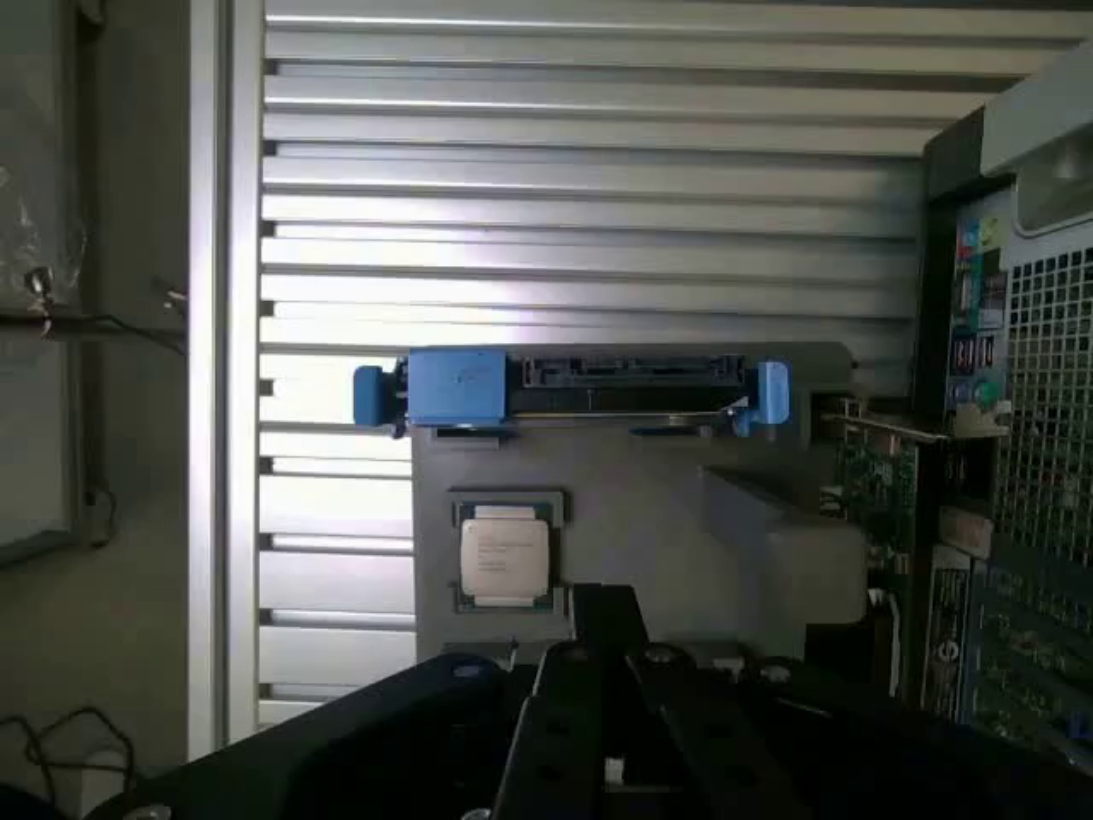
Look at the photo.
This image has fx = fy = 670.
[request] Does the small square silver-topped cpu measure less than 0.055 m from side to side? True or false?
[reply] True
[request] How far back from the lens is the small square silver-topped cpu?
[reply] ~0.320 m
